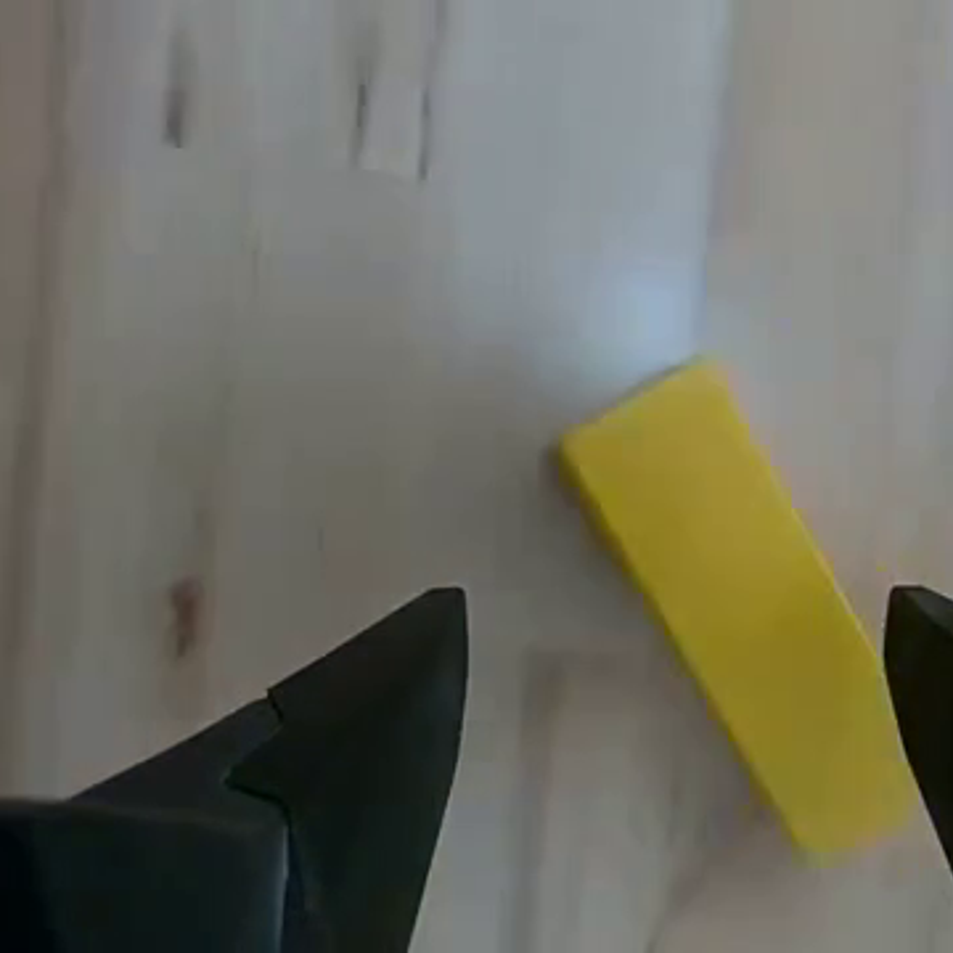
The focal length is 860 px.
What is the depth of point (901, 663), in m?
0.101
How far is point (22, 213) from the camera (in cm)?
12.4
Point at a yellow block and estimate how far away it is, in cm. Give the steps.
Position in the image: (665, 461)
Edge pixels: (630, 397), (873, 834)
Size in the image = sqrt((873 - 630)^2 + (834 - 397)^2) = 500 px
True size: about 7.6 cm
Distance = focal length * true size / size in the image = 860 * 7.6 / 500 = 13.1 cm
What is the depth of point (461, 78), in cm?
13.1
